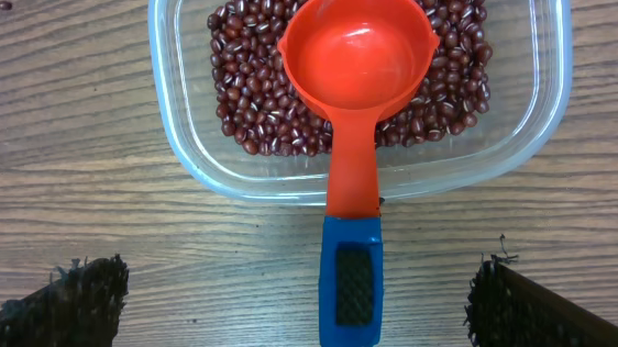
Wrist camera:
### How far in front of the end effector tip, along its axis, is the red scoop seen at (355, 51)? Use m. Leave out the unit.
0.099

### In the gripper frame, what's the up/down move from the current aim to the red scoop seen at (355, 51)? Use m.
0.043 up

### left or right to line up w/ the red scoop seen at (355, 51)?
right

